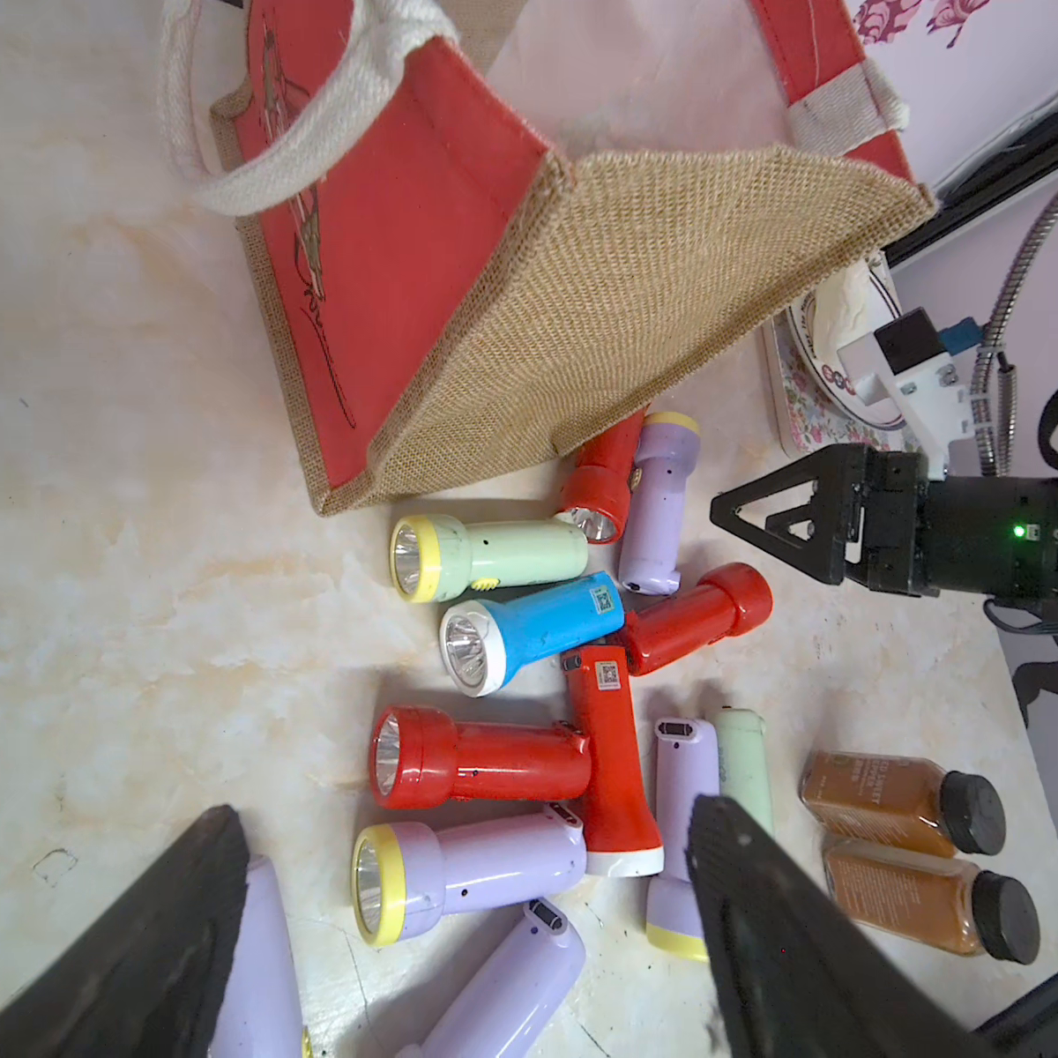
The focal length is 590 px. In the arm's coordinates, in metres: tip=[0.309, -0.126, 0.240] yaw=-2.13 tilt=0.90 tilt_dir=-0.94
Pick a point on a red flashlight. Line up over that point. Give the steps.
Red flashlight: pixel (723, 607)
Where the gripper would land: (267, 772)
Offset right in the image ≈ 0.287 m
Offset up in the image ≈ 0.092 m
Image right, in the arm's axes = (cos(yaw), sin(yaw)) = (cos(-2.13), sin(-2.13)) = (-0.531, -0.848)
Image up, in the arm's axes = (-sin(yaw), cos(yaw)) = (0.848, -0.531)
Move = offset right * image right + offset up * image up = 0.287 * (-0.531, -0.848) + 0.092 * (0.848, -0.531) = (-0.074, -0.292) m
Target = tip + move = (0.309, -0.126) + (-0.074, -0.292) = (0.235, -0.418) m
Distance to move = sqrt((-0.074)^2 + (-0.292)^2) = 0.301 m
Already lined up (within 0.02 m)? 0.301 >= 0.02, so no
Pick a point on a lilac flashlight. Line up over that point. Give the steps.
Lilac flashlight: pixel (670, 443)
Where the gripper would land: (267, 772)
Offset right in the image ≈ 0.250 m
Offset up in the image ≈ 0.199 m
Image right, in the arm's axes = (cos(yaw), sin(yaw)) = (cos(-2.13), sin(-2.13)) = (-0.531, -0.848)
Image up, in the arm's axes = (-sin(yaw), cos(yaw)) = (0.848, -0.531)
Move = offset right * image right + offset up * image up = 0.250 * (-0.531, -0.848) + 0.199 * (0.848, -0.531) = (0.036, -0.318) m
Target = tip + move = (0.309, -0.126) + (0.036, -0.318) = (0.345, -0.444) m
Distance to move = sqrt(0.036^2 + (-0.318)^2) = 0.320 m
Already lined up (within 0.02 m)? 0.320 >= 0.02, so no
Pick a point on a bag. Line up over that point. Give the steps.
Bag: pixel (494, 288)
Where the gripper would land: (267, 772)
Offset right in the image ≈ 0.019 m
Offset up in the image ≈ 0.123 m
Image right, in the arm's axes = (cos(yaw), sin(yaw)) = (cos(-2.13), sin(-2.13)) = (-0.531, -0.848)
Image up, in the arm's axes = (-sin(yaw), cos(yaw)) = (0.848, -0.531)
Move = offset right * image right + offset up * image up = 0.019 * (-0.531, -0.848) + 0.123 * (0.848, -0.531) = (0.094, -0.081) m
Target = tip + move = (0.309, -0.126) + (0.094, -0.081) = (0.403, -0.207) m
Distance to move = sqrt(0.094^2 + (-0.081)^2) = 0.124 m
Already lined up (within 0.02 m)? 0.124 >= 0.02, so no
